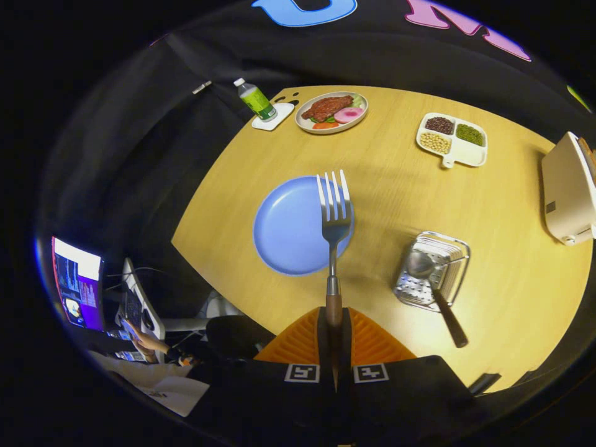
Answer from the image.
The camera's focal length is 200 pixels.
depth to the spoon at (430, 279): 25.1 cm
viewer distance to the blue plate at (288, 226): 39.9 cm
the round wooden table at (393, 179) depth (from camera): 34.2 cm
